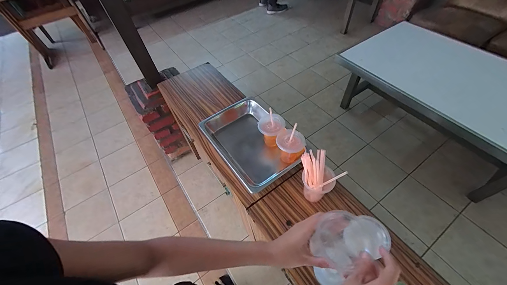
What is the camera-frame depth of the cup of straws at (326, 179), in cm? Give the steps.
Edge pixels: (345, 171), (314, 202)
True span across the line of sight: about 12.5 cm
Span in pixels = sqrt((345 - 314)^2 + (202 - 171)^2) = 44 px
Focal length: about 210 px
Depth = focal length * true span / span in pixels = 210 * 12.5 / 44 = 59.7 cm
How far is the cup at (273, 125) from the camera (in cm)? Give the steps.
Edge pixels: (283, 118), (264, 142)
True span across the line of sight: about 11.2 cm
Span in pixels = sqrt((283 - 264)^2 + (142 - 118)^2) = 31 px
Depth = focal length * true span / span in pixels = 210 * 11.2 / 31 = 75.9 cm
